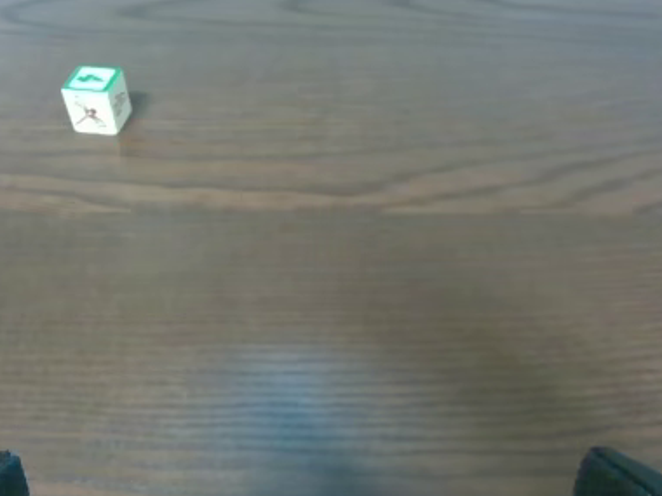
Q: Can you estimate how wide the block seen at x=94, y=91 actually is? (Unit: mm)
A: 38mm
